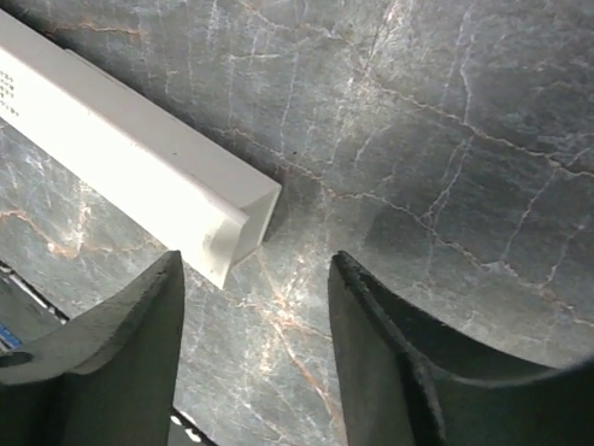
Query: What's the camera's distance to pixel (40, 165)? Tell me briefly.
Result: In this image, the depth of pixel (40, 165) is roughly 23.2 centimetres.
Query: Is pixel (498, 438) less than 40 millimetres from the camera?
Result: no
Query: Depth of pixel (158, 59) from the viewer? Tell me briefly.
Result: Pixel (158, 59) lies at roughly 16.8 centimetres from the camera.
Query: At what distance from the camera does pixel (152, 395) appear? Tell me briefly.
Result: Looking through the camera, pixel (152, 395) is about 10.3 centimetres away.
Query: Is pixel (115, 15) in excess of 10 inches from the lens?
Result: no
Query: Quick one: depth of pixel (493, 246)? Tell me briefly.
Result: The camera sees pixel (493, 246) at a depth of 13.6 centimetres.
